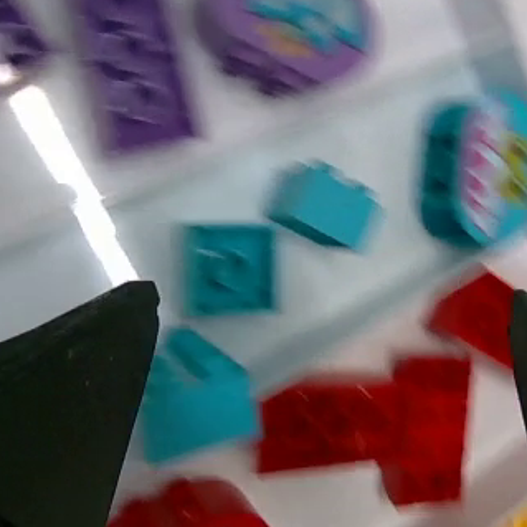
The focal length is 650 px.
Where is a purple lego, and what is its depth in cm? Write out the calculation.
Location: (121, 23)
Opposite edges: (84, 58), (173, 37)
Size in pixels = √((173 - 84)² + (58 - 37)²) = 91 px
Physical size ≈ 2.8 cm
Distance from the camera = focal length · physical size / size in pixels = 650 · 2.8 / 91 = 20.0 cm
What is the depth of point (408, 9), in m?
0.28
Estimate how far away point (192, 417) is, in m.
0.18
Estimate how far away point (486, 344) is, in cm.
27.3
